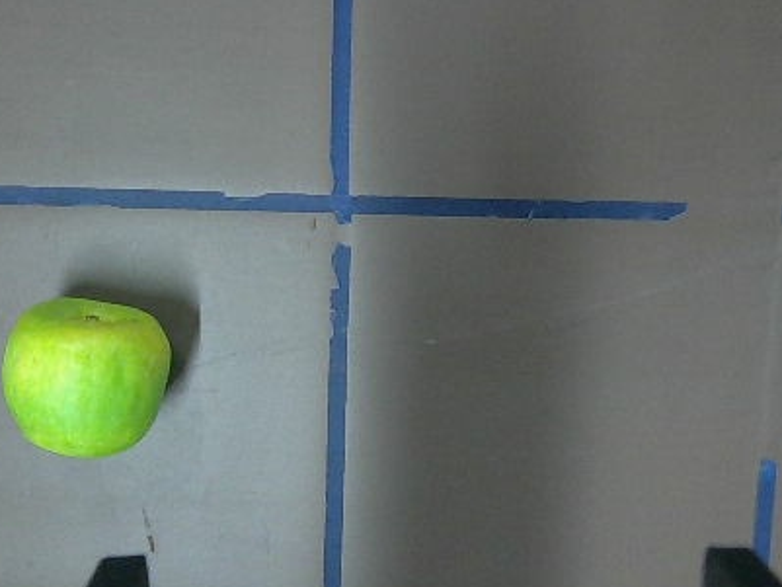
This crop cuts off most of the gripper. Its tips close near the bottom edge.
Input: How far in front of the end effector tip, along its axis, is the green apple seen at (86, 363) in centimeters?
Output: 26.1
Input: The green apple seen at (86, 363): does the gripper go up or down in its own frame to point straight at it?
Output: down
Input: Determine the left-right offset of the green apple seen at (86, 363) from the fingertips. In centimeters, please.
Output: left 13.8
